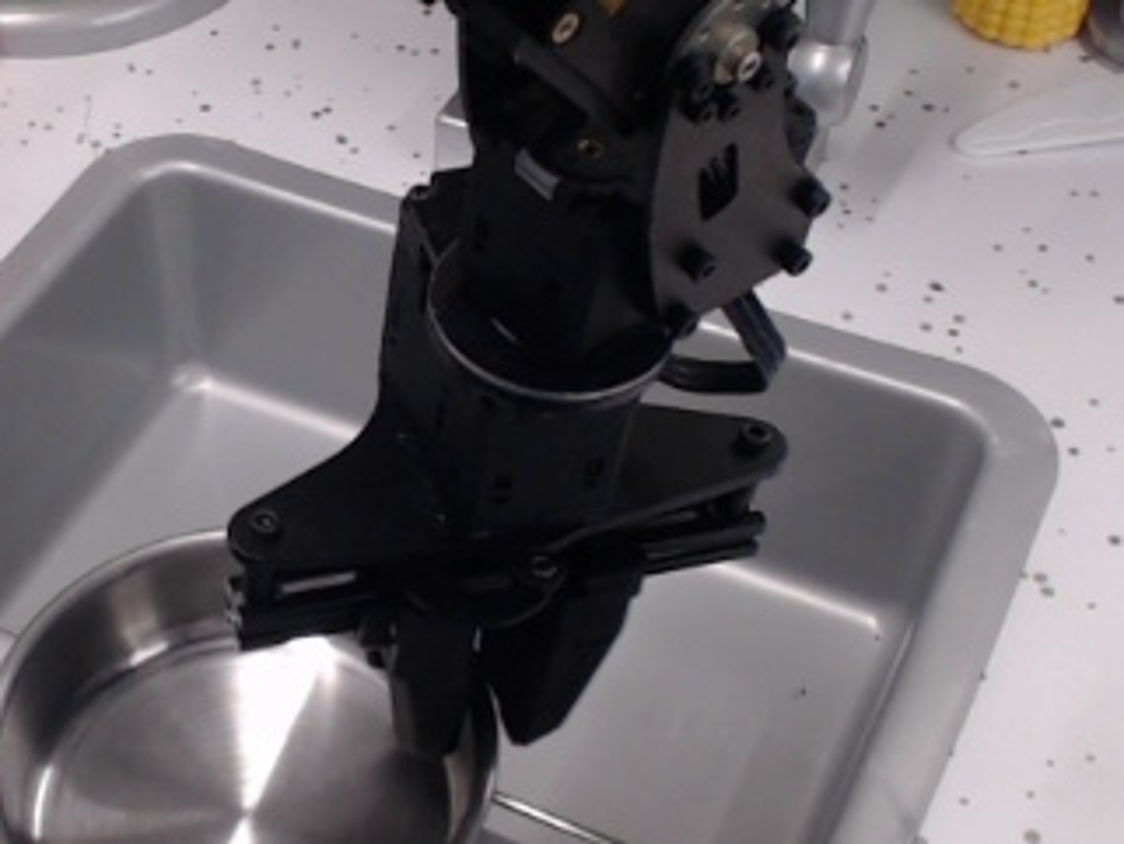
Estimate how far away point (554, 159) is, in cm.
31.1
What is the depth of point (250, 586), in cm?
37.4
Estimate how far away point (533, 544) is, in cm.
36.6
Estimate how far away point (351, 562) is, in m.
0.38
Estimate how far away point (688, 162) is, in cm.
29.4
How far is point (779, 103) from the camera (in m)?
0.30
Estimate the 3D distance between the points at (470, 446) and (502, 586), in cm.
4.8
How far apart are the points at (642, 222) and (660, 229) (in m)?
0.003
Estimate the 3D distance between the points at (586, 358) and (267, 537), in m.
0.07
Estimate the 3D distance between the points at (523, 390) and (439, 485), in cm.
4.4
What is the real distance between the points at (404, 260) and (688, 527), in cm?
7.6
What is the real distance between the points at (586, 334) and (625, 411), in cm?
2.9
